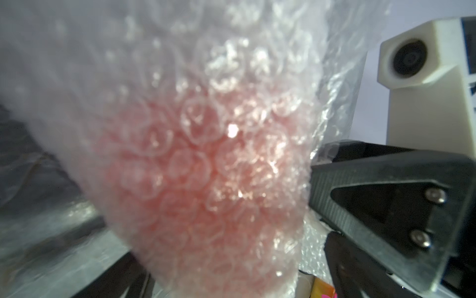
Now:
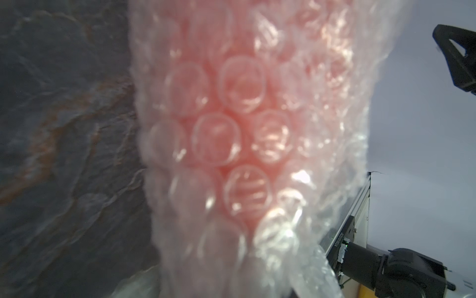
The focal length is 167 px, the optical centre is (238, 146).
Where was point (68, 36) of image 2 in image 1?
out of view
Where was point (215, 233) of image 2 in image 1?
moved
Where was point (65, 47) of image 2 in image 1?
out of view
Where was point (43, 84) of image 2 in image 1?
out of view
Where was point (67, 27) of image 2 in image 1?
out of view
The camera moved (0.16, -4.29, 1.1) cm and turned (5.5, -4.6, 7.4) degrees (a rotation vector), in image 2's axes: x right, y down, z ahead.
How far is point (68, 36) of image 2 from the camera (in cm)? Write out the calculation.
Match in image 1: out of view, so can't triangulate
Depth by eye ≈ 6.7 cm
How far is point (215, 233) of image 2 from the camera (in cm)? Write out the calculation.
Match in image 1: it moved, so can't triangulate
Depth by eye ≈ 5.9 cm
